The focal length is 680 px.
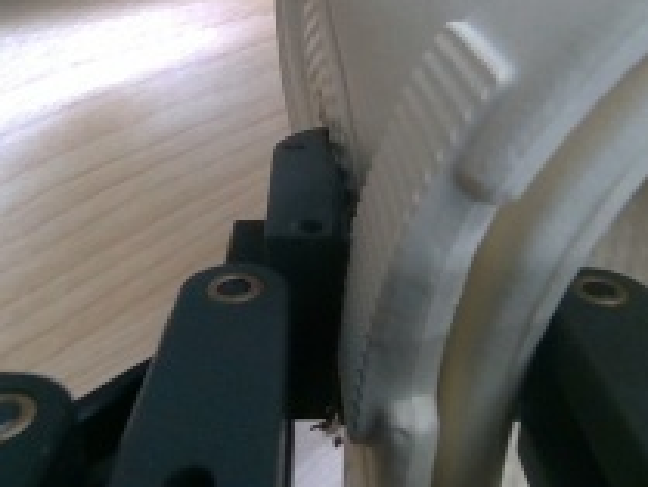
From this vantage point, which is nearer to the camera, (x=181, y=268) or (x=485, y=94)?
(x=485, y=94)

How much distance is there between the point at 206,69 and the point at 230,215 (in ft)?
0.17

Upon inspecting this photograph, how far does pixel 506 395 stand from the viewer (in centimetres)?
7.7

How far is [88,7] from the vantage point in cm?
20.7

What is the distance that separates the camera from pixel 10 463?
5.6 centimetres

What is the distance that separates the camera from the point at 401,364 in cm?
7.4

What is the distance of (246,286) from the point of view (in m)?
0.08

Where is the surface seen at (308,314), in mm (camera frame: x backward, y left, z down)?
(-89, 2, 9)

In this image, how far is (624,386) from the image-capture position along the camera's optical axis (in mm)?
62

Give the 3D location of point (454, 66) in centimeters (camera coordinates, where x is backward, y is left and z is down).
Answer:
(-6.6, -1.3, -1.8)

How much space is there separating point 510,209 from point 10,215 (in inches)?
6.17

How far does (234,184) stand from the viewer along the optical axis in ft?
0.74

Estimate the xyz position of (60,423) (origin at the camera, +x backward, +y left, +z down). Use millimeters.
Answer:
(-61, 23, 16)

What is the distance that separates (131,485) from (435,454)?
3.7 cm

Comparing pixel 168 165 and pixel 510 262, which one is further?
pixel 168 165

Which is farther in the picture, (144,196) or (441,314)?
(144,196)

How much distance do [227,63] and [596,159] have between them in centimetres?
18.7

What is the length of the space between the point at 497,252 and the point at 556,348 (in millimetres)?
12

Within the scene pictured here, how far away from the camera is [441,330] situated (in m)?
0.07

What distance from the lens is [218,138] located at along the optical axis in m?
0.23
